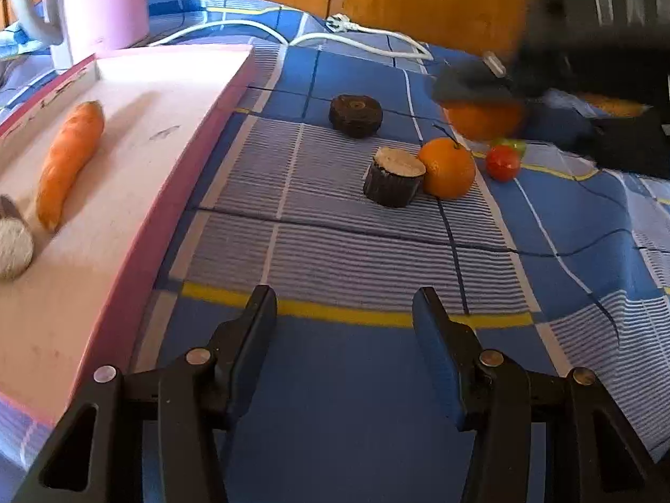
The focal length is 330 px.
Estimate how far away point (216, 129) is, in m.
0.187
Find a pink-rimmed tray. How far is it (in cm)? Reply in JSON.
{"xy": [187, 100], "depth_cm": 22.9}
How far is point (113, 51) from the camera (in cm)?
25.0
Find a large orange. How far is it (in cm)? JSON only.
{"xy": [451, 170], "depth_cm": 18.6}
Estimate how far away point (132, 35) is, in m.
0.293
